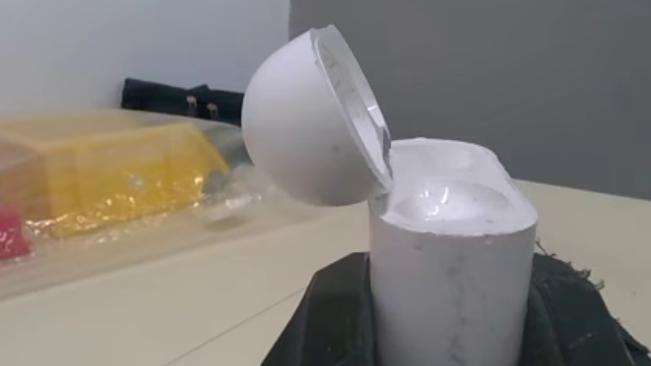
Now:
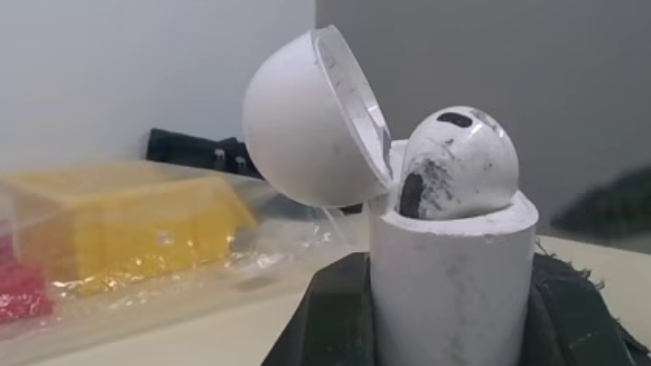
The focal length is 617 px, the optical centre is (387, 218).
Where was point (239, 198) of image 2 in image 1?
[210, 143]
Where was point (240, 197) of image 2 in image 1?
[211, 141]
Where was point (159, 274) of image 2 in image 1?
[130, 214]
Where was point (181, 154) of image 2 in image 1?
[155, 103]
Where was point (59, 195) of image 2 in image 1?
[31, 139]
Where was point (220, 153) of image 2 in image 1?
[192, 100]
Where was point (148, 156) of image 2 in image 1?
[123, 105]
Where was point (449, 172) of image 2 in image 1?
moved
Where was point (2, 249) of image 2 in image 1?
out of view
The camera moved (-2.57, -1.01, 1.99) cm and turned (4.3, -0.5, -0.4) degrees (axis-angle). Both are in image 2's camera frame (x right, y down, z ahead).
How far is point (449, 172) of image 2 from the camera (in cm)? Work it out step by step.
Match in image 1: it moved, so can't triangulate
Depth: about 7.2 cm
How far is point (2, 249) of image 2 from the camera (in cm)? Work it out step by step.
Match in image 1: out of view, so can't triangulate
Depth: about 43.0 cm
